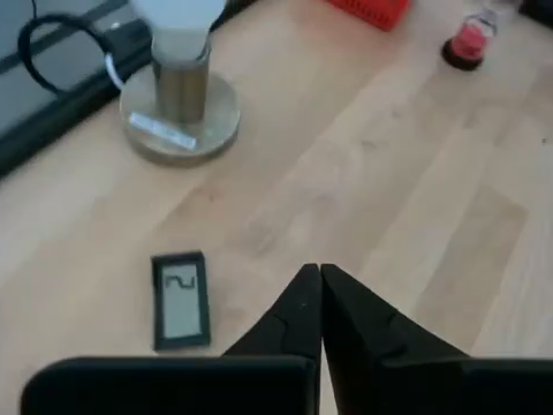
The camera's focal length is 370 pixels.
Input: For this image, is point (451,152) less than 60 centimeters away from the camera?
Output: yes
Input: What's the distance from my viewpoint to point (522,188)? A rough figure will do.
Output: approx. 33 centimeters
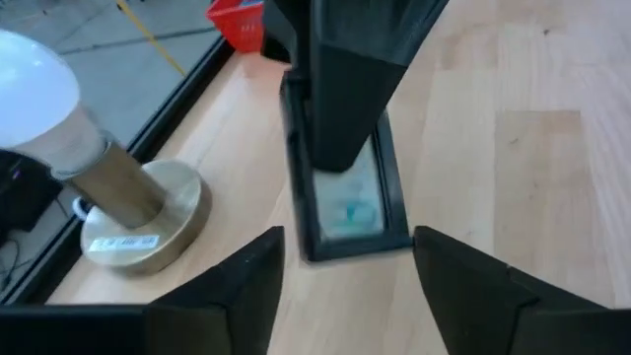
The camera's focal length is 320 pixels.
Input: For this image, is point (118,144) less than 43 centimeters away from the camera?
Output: yes
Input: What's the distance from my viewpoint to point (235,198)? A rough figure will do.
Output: approx. 25 centimeters
